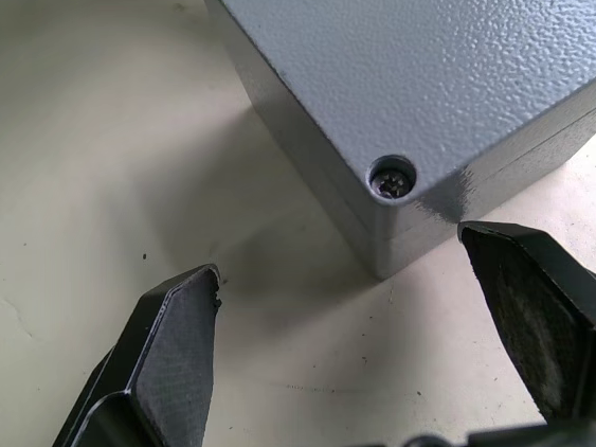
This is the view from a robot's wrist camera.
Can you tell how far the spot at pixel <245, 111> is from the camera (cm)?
It's roughly 14.8 cm from the lens.
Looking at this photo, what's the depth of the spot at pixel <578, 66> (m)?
The camera is 0.072 m from the spot at pixel <578, 66>.
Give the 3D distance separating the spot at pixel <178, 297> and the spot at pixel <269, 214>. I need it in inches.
Roughly 2.2 in in a straight line.
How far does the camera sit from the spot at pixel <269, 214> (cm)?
I'd estimate 13.3 cm.
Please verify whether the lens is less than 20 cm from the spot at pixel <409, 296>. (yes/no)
Yes
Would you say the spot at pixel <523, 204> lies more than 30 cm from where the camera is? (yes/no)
No
